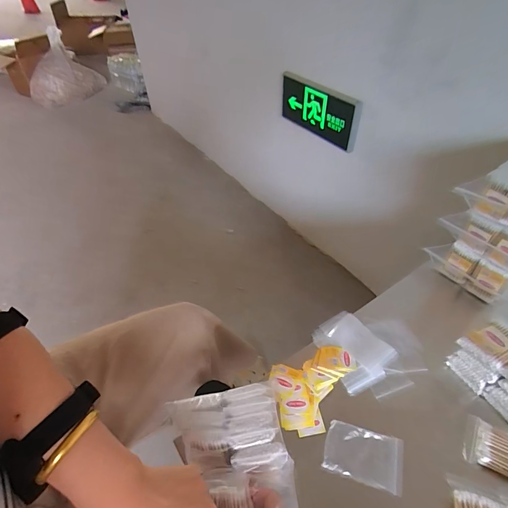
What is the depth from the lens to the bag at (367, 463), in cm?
44.8
